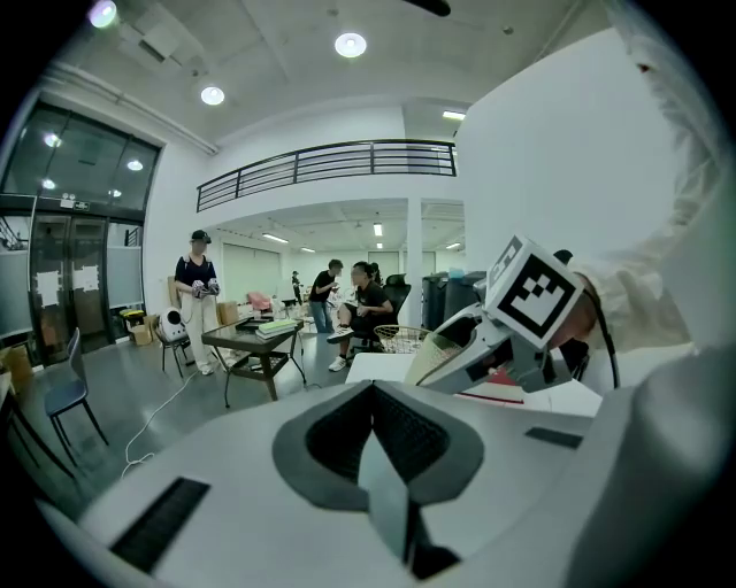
So how far is the spot at (225, 346) from the cup near (451, 348) (meters)? A rough figure will do.
Estimated: 1.3 m.
what is distance of the cup near (451, 348) to the camera
(Unit: meters) A rough figure will do.
It's about 0.2 m away.
Tell me how far into the scene the spot at (303, 231) sits, measured from the camera. (Unit: meters) A rough figure will do.
About 4.7 m from the camera.
Is it more than 1 m from the camera to the spot at (283, 200)? Reply YES or NO.
YES
is the spot at (481, 248) closer than 1 m to the camera
Reply YES or NO.
NO
The spot at (225, 346) is less than 0.38 m from camera, true? Reply YES or NO.
NO
